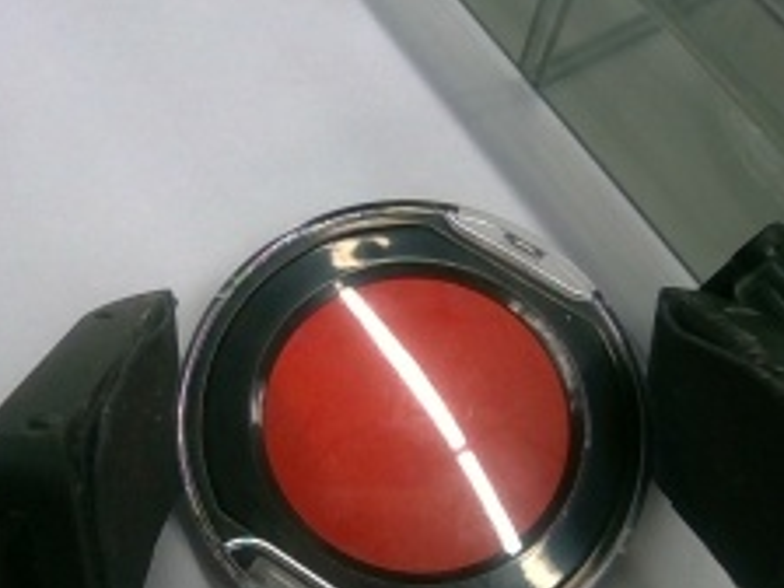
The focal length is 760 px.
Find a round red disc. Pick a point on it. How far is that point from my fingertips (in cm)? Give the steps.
Where the fingertips would meet: pixel (419, 404), depth ≈ 11.2 cm
Round red disc: pixel (418, 421), depth ≈ 9.1 cm
Forward = object depth - fingertip depth = 9.1 - 11.2 = -2.1 cm
Right of the fingertips ≈ -0.2 cm
Down from the fingertips ≈ 0.1 cm
Straight-line distance = √(forward² + right² + down²) = √((-2.1)² + (-0.2)² + 0.1²) = 2.1 cm
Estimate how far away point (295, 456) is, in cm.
9.0
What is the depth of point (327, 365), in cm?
9.3
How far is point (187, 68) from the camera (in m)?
0.126
